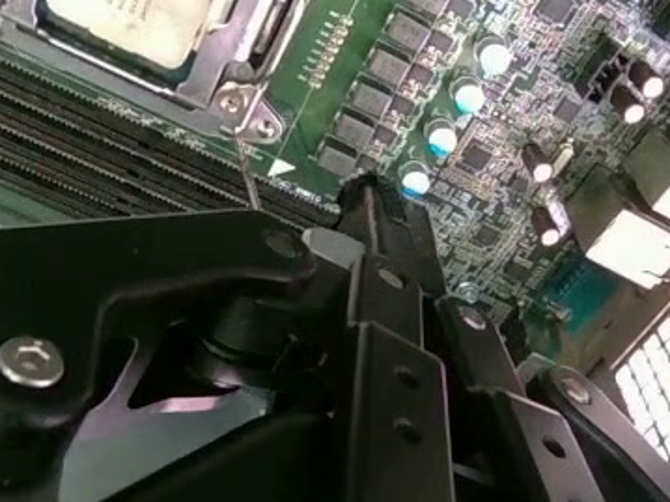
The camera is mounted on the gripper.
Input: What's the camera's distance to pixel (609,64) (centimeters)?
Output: I'd estimate 19.4 centimeters.
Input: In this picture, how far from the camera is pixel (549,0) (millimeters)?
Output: About 196 millimeters.
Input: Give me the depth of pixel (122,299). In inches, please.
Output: It's roughly 3.4 inches from the lens.
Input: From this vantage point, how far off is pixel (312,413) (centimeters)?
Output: Roughly 9.1 centimeters from the viewpoint.
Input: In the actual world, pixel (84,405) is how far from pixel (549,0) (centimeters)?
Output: Around 16.9 centimeters, point to point.
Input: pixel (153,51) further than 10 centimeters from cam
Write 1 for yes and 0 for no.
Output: 1
